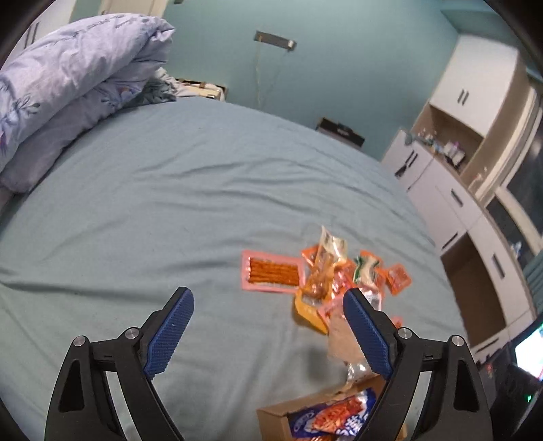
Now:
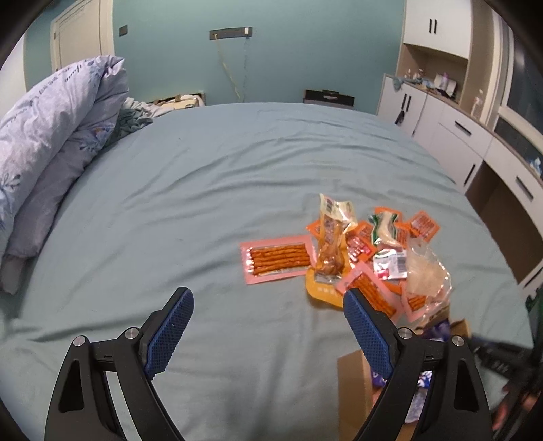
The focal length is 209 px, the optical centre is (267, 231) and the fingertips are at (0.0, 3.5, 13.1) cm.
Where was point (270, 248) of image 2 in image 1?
[268, 261]
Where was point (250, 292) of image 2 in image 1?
[244, 297]
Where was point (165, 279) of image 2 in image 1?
[165, 263]
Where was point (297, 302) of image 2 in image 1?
[282, 315]
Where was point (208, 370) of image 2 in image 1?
[194, 360]
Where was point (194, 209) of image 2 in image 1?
[204, 204]
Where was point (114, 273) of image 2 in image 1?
[111, 241]
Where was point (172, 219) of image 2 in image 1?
[181, 207]
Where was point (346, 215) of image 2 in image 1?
[339, 251]
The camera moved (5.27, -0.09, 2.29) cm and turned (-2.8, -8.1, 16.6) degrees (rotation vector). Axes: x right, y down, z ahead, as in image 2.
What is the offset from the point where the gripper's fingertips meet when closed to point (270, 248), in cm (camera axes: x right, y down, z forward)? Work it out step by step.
In image 1: (268, 261)
Lens distortion: small
Without the rotation = (268, 261) rotated by (2.8, 8.1, -16.6) degrees = (304, 245)
Shift in x = 304 − 270 = 34 px
Pixels from centre = 304 − 267 = 37 px
Depth = (focal length × move right − pixels from centre × move ahead) ÷ shift = (209 × 5.27 − 37 × 2.29) ÷ 34 = (1101.43 − 84.73) ÷ 34 = 1016.7 ÷ 34 = 29.9 cm
Right of the camera = (x − centre x) × depth ÷ focal length = (270 − 267) × 29.9 ÷ 209 = 0.4 cm
Down from the camera = (y − centre y) × depth ÷ focal length = (248 − 231) × 29.9 ÷ 209 = 2.4 cm
Offset = (right, down, depth) − fingertips = (0.4, 2.4, 29.9) − (0.0, 3.5, 13.1) = (0.4, -1.1, 16.8) cm
Between the fingers? no
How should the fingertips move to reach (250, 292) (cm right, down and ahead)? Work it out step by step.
In image 1: (244, 297)
Lens distortion: small
Without the rotation = (244, 297) rotated by (2.8, 8.1, -16.6) degrees = (291, 286)
Shift in x = 291 − 250 = 41 px
Pixels from centre = 291 − 267 = 24 px
Depth = (focal length × move right − pixels from centre × move ahead) ÷ shift = (209 × 5.27 − 24 × 2.29) ÷ 41 = (1101.43 − 54.96) ÷ 41 = 1046.47 ÷ 41 = 25.5 cm
Right of the camera ≈ -2.1 cm
Down from the camera ≈ 7.6 cm
Offset = (right, down, depth) − fingertips = (-2.1, 7.6, 25.5) − (0.0, 3.5, 13.1) = (-2.1, 4.1, 12.4) cm
Between the fingers? no
